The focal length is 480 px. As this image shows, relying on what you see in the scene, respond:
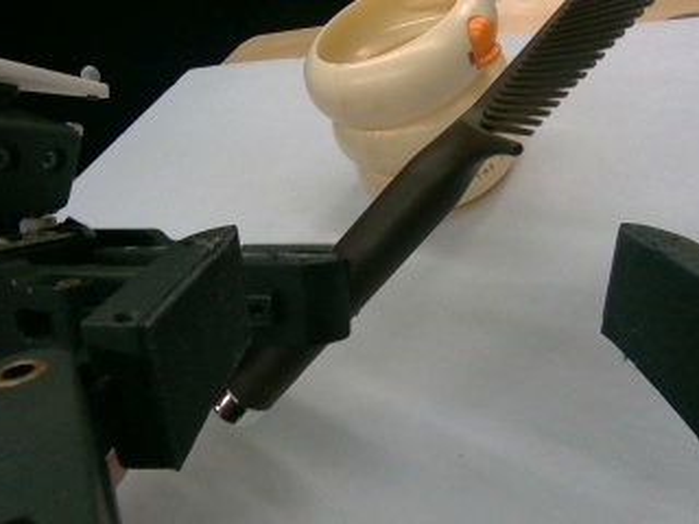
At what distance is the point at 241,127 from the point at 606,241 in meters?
0.35

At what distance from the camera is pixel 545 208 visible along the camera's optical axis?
243 mm

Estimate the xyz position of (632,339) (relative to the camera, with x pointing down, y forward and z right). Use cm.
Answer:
(1.5, 8.9, 5.6)

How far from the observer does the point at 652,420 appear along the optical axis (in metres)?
0.16

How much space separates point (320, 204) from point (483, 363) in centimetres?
17.1

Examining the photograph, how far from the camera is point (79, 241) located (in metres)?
0.16

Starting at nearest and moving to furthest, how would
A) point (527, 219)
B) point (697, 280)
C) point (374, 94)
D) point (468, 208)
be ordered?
1. point (697, 280)
2. point (374, 94)
3. point (527, 219)
4. point (468, 208)

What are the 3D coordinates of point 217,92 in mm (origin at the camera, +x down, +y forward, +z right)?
(-187, 536, -144)

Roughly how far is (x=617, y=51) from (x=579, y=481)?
10.79 inches

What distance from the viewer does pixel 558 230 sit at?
0.23 metres

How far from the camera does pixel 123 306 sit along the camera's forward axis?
72mm

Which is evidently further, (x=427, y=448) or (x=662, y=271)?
(x=427, y=448)

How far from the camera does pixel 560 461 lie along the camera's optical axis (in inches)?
6.58

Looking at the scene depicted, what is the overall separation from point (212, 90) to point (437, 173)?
490 millimetres

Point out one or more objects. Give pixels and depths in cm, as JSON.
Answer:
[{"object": "comb", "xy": [422, 197], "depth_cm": 12.6}, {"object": "cream ribbed cup", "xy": [411, 88], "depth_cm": 21.3}]

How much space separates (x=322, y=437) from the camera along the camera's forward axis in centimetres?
22.0

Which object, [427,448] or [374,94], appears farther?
[374,94]

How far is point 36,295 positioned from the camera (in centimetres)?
11.2
